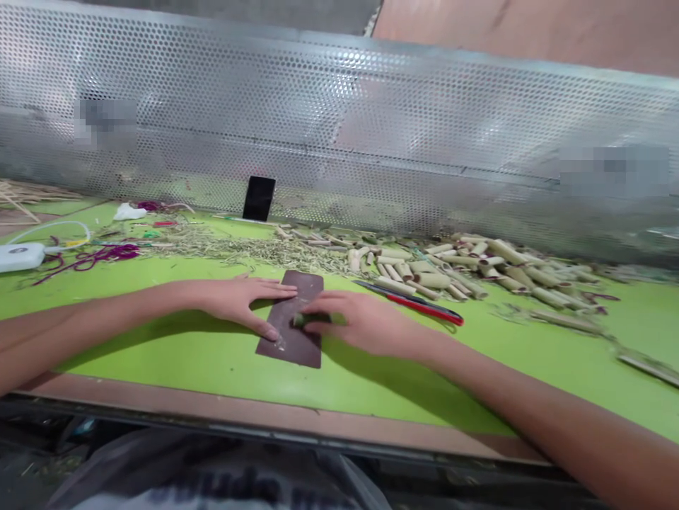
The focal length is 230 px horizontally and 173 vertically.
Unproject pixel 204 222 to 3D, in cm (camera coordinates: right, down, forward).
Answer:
(-36.2, -11.8, 53.9)

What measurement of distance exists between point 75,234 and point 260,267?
16.17 inches

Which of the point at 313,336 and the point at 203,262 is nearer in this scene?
the point at 313,336

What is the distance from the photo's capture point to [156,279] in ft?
0.95

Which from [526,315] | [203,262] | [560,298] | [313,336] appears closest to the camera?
[313,336]

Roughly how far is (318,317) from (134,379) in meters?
0.22

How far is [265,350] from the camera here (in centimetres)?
25.7

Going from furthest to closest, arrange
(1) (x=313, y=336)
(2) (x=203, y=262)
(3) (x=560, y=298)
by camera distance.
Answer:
(3) (x=560, y=298) → (2) (x=203, y=262) → (1) (x=313, y=336)

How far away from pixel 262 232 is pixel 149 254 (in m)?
0.28

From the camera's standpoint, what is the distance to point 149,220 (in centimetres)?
46.3

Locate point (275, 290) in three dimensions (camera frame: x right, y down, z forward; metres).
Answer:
(-0.095, 0.072, 0.327)

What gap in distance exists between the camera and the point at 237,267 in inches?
15.41

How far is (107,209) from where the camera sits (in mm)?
453

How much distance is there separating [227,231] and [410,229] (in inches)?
23.90

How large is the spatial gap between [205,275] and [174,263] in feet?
0.22

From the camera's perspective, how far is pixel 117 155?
604 millimetres

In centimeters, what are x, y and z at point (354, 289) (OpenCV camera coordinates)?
(2.3, 8.5, 45.0)

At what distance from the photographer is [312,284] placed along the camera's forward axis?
16.53 inches

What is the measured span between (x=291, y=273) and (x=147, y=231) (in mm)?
352

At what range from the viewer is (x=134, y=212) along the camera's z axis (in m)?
0.43

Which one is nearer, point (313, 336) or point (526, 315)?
point (313, 336)

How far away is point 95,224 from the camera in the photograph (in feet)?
1.19
